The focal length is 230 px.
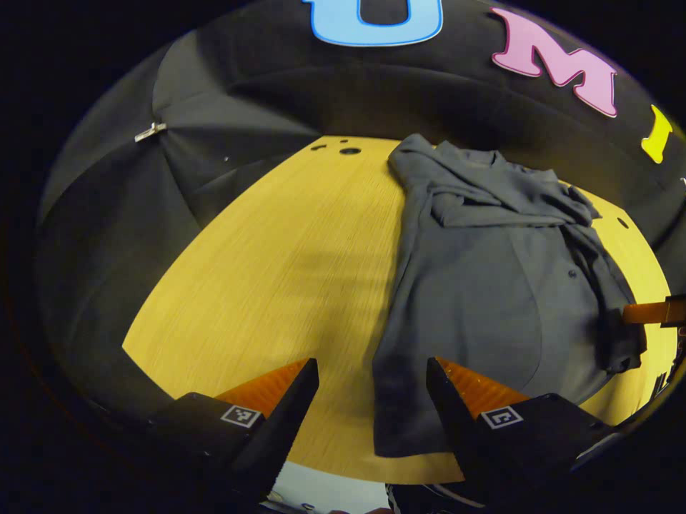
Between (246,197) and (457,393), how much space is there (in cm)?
44.2

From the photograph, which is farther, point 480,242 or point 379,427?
point 480,242

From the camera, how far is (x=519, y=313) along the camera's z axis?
18.1cm

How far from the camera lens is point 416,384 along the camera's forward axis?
152 mm

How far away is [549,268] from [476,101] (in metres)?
0.445

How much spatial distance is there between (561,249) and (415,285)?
261 mm

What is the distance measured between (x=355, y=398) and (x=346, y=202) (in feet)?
0.976

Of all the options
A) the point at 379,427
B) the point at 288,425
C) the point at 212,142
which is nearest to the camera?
the point at 288,425

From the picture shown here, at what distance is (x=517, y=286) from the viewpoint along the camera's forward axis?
20.5 centimetres

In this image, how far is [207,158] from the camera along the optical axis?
21.67 inches

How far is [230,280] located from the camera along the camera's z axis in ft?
0.816

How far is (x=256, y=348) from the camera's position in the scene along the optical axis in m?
0.189

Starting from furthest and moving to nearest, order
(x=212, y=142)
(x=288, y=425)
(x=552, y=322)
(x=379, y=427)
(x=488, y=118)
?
(x=212, y=142), (x=488, y=118), (x=552, y=322), (x=379, y=427), (x=288, y=425)

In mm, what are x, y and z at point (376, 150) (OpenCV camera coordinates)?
(75, -306, 514)

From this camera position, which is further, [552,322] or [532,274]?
[532,274]

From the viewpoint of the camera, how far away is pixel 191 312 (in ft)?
0.718

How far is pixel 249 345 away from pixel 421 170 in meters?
0.369

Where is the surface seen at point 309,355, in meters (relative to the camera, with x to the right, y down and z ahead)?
(-0.032, 0.097, 0.184)

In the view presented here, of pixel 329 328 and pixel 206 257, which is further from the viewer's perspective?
pixel 206 257

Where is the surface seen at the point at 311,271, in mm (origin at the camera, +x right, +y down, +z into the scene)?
(-35, 18, 252)

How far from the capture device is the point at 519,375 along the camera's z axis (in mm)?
137

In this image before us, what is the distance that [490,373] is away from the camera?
14.7 centimetres

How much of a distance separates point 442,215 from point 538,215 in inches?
7.40
